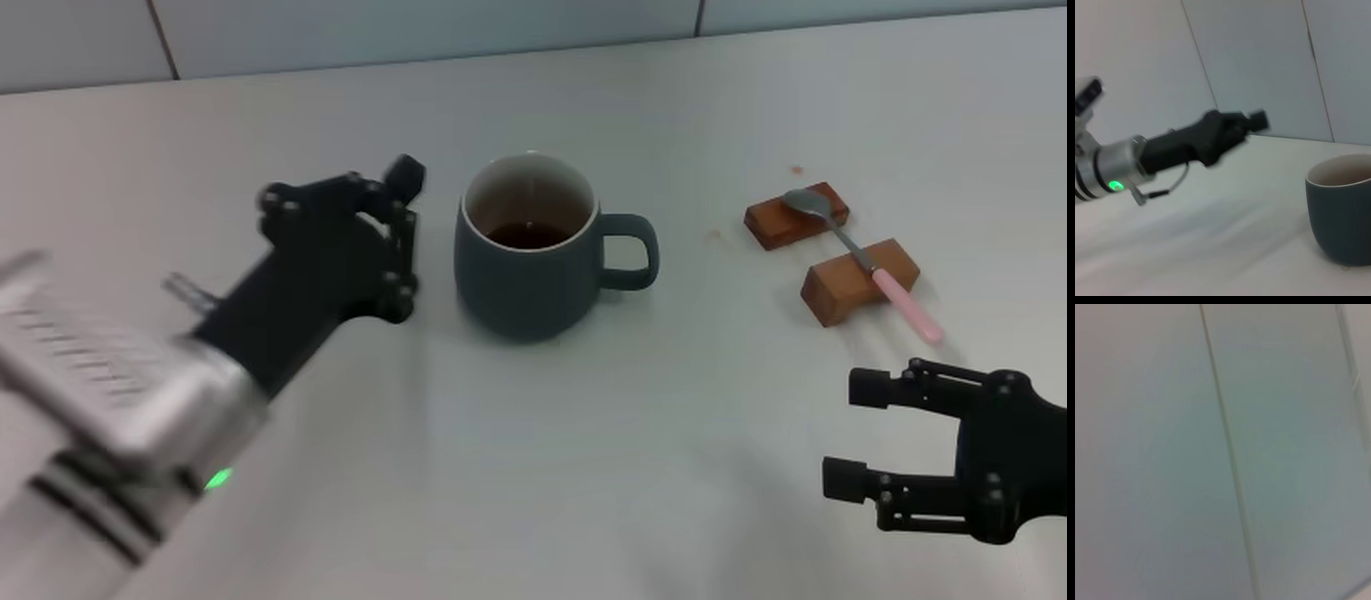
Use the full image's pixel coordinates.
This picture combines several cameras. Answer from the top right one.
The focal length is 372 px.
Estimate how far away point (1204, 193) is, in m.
0.66
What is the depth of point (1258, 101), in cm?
84.1
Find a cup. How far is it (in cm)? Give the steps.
Position in the image: (1358, 209)
Endpoints: (1356, 153), (1369, 264)
Apparent size = √((1369 − 1356)² + (264 − 153)²) = 112 px
Actual size ≈ 11.2 cm
Distance from the camera = focal length × actual size / apparent size = 372 × 11.2 / 112 = 37.2 cm
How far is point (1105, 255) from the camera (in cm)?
55.4
